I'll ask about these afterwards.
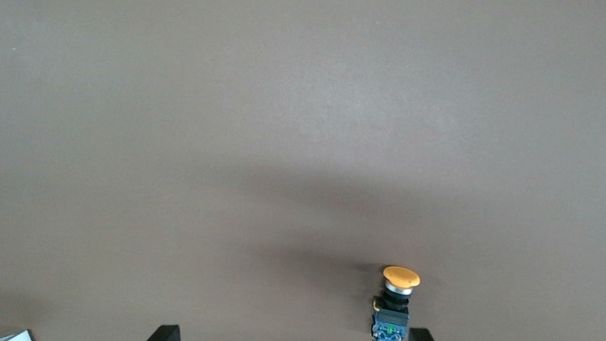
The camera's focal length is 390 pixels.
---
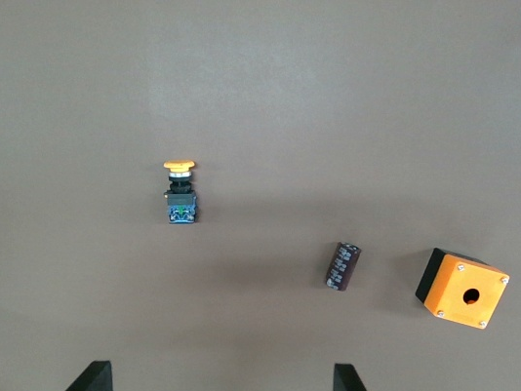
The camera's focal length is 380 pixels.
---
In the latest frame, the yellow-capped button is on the left.
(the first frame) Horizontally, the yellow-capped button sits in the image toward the right.
